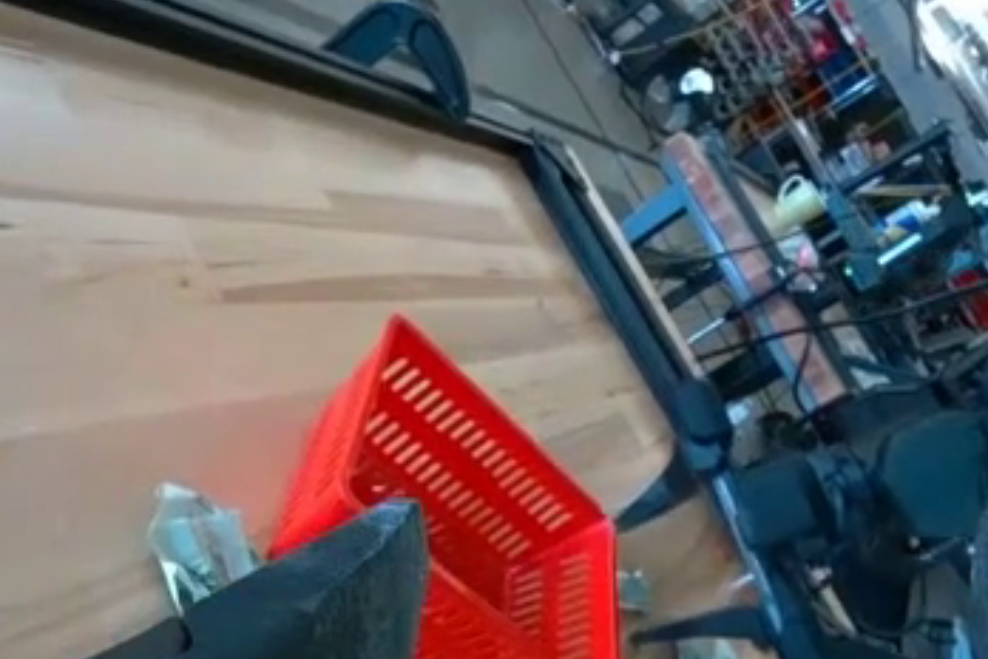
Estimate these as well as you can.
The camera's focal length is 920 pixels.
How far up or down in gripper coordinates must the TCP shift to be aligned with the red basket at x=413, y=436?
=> 0.099 meters down.
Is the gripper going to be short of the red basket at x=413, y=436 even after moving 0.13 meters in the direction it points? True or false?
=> True.
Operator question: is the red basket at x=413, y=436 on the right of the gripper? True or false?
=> False.
